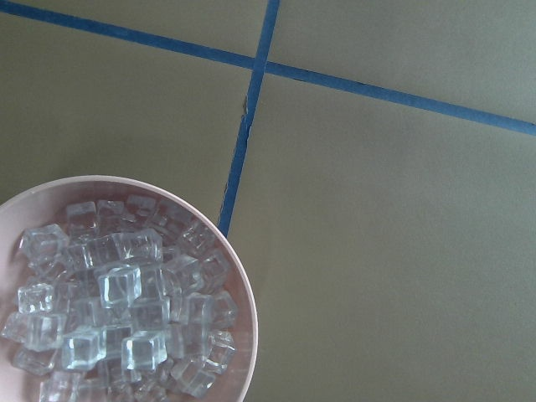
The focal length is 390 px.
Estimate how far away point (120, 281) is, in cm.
28.1
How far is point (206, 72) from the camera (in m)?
0.337
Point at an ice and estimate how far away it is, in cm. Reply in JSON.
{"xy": [144, 347], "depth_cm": 28.7}
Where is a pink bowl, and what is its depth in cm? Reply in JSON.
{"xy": [36, 207], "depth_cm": 26.1}
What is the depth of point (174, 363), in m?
0.298
